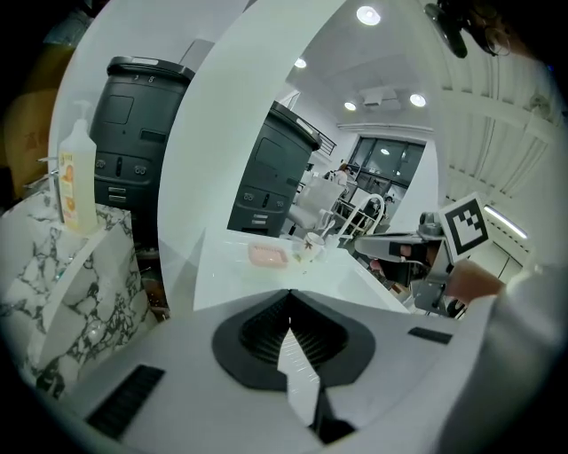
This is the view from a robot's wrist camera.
If you measured from the camera, would the spot at x=274, y=262 or the spot at x=394, y=148 be closer?
I'd say the spot at x=274, y=262.
distance camera the spot at x=260, y=132
I'd say 54.9 cm.
Which is at a greater distance from the camera, the spot at x=187, y=280 or the spot at x=229, y=254?
I think the spot at x=187, y=280.
Report the point-to-point distance between the spot at x=382, y=165 and the spot at x=274, y=262.
Best guess: 680.5 cm.
What's nearer the camera in this picture, the spot at x=382, y=165 or the spot at x=282, y=274?
The spot at x=282, y=274 is closer.
What distance is there between the spot at x=187, y=280 and the spot at x=260, y=132?
71.5 cm or so.
Measure the straight-line distance from the spot at x=282, y=274 to the spot at x=394, y=148.
I get 711.8 cm.
